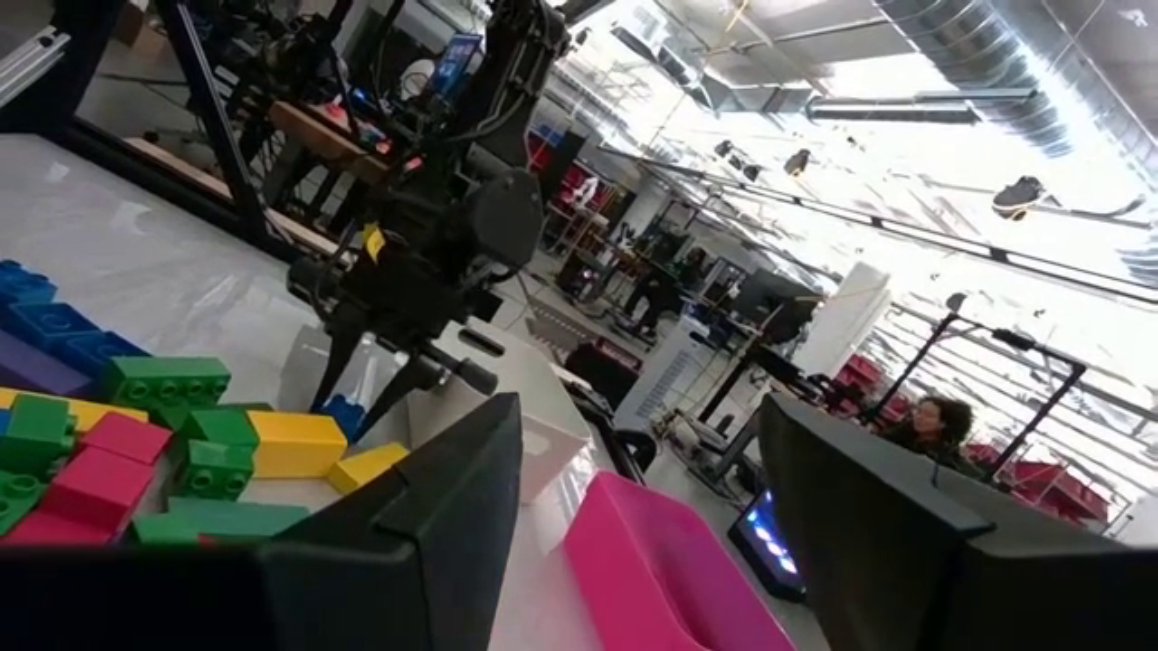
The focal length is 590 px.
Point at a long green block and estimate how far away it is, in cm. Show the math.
Position in the image: (147, 382)
Edges: (163, 408), (165, 359)
Size in pixels = sqrt((165 - 163)^2 + (408 - 359)^2) = 49 px
Physical size ≈ 2.9 cm
Distance = focal length * physical size / size in pixels = 590 * 2.9 / 49 = 34.9 cm
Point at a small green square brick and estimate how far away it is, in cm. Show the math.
Position in the image: (214, 472)
Edges: (211, 498), (220, 444)
Size in pixels = sqrt((220 - 211)^2 + (498 - 444)^2) = 55 px
Physical size ≈ 2.7 cm
Distance = focal length * physical size / size in pixels = 590 * 2.7 / 55 = 29.0 cm
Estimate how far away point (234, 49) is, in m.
1.884
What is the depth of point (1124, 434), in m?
3.487
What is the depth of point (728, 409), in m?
4.803
